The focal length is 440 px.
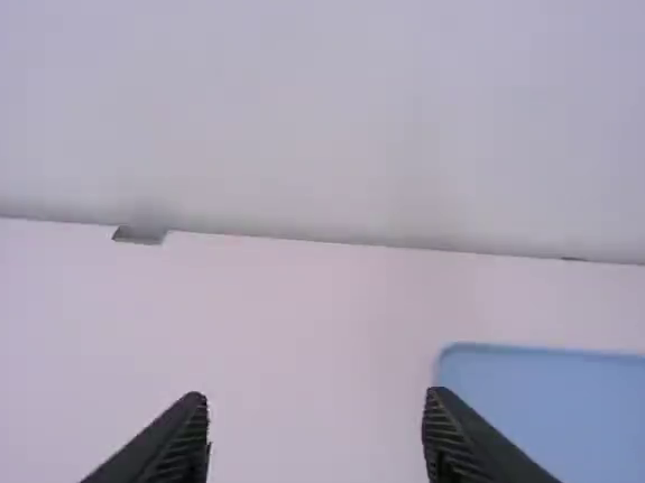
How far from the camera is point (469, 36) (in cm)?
43.6

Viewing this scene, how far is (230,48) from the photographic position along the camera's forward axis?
1.488 feet

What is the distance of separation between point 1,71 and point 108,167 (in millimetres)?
144

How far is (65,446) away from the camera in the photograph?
34.8 cm

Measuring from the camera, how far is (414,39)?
44.1 cm

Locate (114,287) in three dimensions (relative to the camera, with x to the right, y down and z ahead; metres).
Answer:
(-0.234, 0.052, 0.490)

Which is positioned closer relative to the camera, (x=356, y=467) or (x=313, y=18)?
(x=356, y=467)

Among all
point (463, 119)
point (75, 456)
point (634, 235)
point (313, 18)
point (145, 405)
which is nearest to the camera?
point (75, 456)

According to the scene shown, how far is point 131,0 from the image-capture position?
430mm

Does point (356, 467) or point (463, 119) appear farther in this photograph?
point (463, 119)

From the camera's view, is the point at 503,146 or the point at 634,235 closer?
the point at 503,146

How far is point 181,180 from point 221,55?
0.552ft

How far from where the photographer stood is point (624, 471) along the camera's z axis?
0.36 meters

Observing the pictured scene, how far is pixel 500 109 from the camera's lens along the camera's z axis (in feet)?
1.57

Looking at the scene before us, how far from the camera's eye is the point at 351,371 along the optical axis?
0.42 m

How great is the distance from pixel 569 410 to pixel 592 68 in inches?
13.29

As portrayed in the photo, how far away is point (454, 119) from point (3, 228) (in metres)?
0.57

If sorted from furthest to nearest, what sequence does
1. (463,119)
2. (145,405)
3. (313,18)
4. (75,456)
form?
(463,119) → (313,18) → (145,405) → (75,456)

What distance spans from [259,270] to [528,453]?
476 mm

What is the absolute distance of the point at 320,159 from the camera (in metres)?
0.53

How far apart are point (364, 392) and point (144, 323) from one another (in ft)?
0.77

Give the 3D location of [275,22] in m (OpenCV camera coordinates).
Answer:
(-0.047, -0.216, 0.437)

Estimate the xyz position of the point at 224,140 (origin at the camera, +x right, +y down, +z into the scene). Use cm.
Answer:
(-11.5, -11.8, 51.8)
